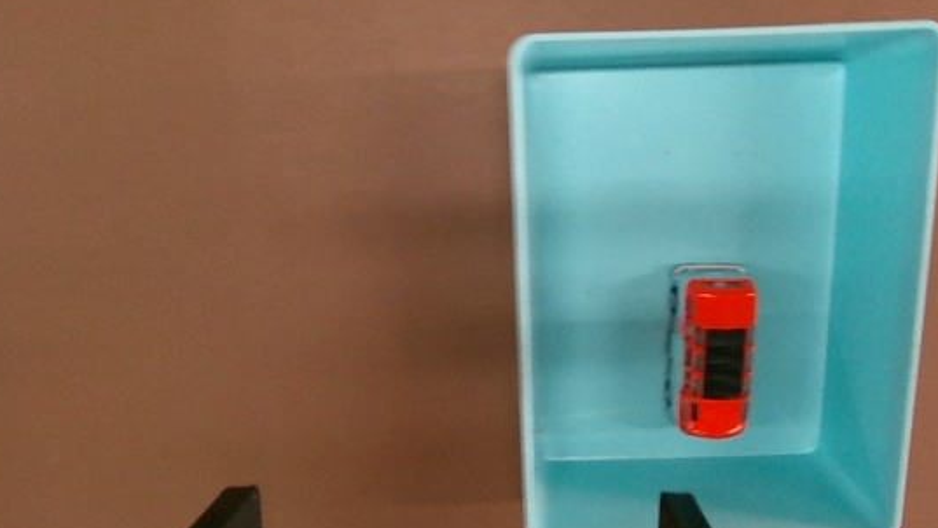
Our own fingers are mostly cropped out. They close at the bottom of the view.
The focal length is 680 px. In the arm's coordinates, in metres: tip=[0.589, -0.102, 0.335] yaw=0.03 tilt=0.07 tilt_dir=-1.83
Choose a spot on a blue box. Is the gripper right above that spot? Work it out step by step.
Blue box: at (776, 151)
Where the gripper would land: (500, 261)
Error right in the image ≈ 0.196 m
Error up in the image ≈ 0.078 m
Image right, in the arm's axes = (cos(yaw), sin(yaw)) = (cos(0.03), sin(0.03)) = (1.000, 0.030)
Image up, in the arm's axes = (-sin(yaw), cos(yaw)) = (-0.030, 1.000)
Move = error right × image right + error up × image up = 0.196 × (1.000, 0.030) + 0.078 × (-0.030, 1.000) = (0.194, 0.084) m
New position = tip + move = (0.589, -0.102) + (0.194, 0.084) = (0.783, -0.018) m
Length of the move = √(0.194² + 0.084²) = 0.211 m
Lined up (within 0.02 m)? 0.211 ≥ 0.02, so no
